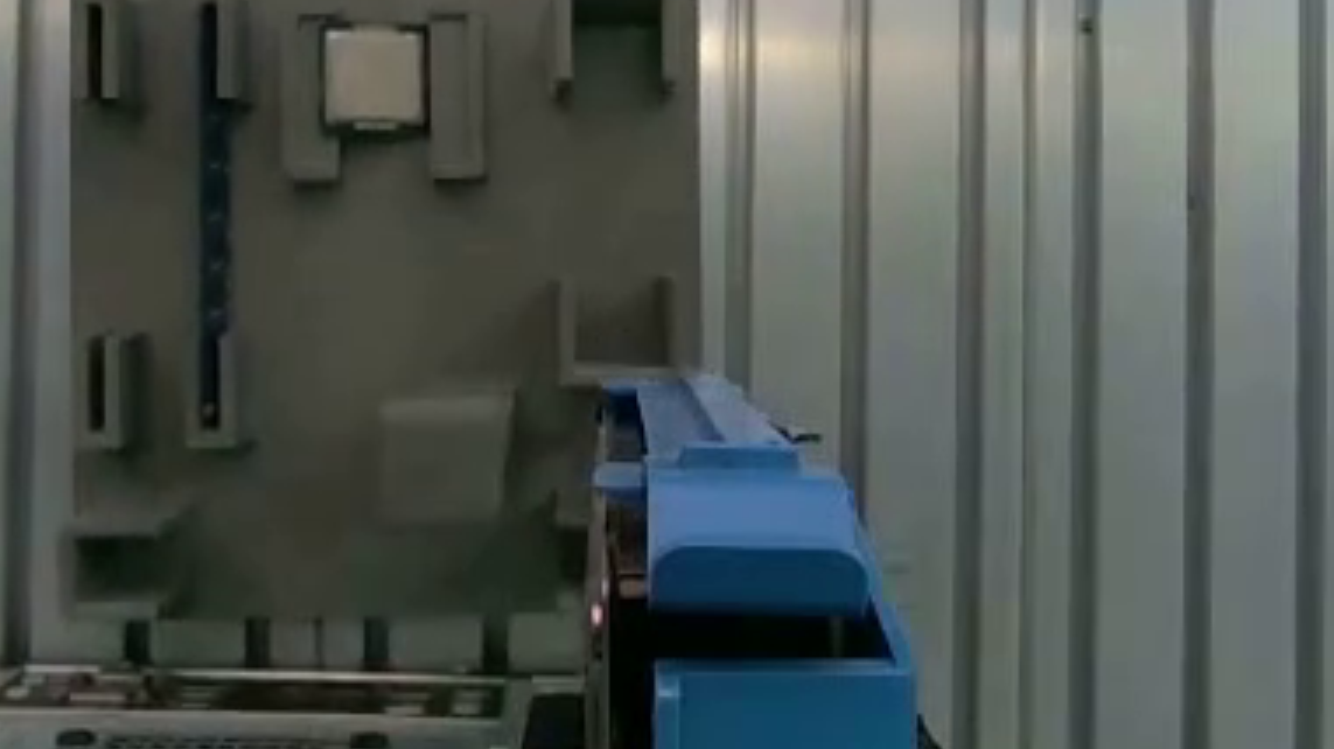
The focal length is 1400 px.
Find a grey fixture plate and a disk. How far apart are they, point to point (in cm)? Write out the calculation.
Grey fixture plate: pixel (386, 526), depth ≈ 46.0 cm
Disk: pixel (754, 736), depth ≈ 10.8 cm
Gap in the image plane ≈ 10.6 cm
Depth gap = 46.0 − 10.8 = 35.2 cm
Distance = √(gap in the image plane² + depth gap²) = √(10.6² + 35.2²) = 36.8 cm
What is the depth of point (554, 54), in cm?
44.8
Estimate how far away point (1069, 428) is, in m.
0.48
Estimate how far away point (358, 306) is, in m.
0.46
